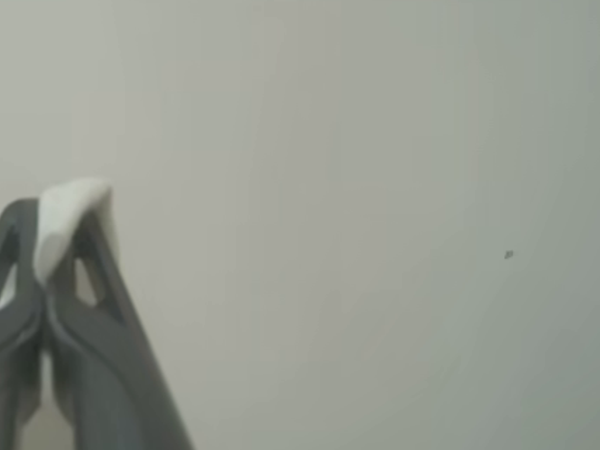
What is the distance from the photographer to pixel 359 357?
518 millimetres

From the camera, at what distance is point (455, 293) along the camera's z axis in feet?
1.727

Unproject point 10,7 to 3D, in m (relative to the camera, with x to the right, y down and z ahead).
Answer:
(-0.183, -0.144, 0.415)

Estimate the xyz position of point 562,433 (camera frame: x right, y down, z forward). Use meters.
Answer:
(0.172, 0.143, 0.551)

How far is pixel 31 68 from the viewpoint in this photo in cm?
42.5

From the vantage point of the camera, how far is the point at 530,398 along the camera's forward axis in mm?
544

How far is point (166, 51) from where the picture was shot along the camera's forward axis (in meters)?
0.443

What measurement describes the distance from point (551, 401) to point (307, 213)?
0.701ft

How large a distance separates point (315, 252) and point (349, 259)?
0.91 inches

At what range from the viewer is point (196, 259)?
48.5cm

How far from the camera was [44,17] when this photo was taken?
421 millimetres

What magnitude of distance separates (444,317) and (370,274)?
0.059 m

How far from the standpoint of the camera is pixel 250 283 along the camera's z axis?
0.495 meters

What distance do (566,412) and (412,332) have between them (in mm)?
119

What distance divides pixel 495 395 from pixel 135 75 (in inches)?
13.06

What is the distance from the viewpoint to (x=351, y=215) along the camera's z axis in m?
0.498

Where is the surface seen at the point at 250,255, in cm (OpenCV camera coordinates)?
(-3.4, 2.1, 49.2)
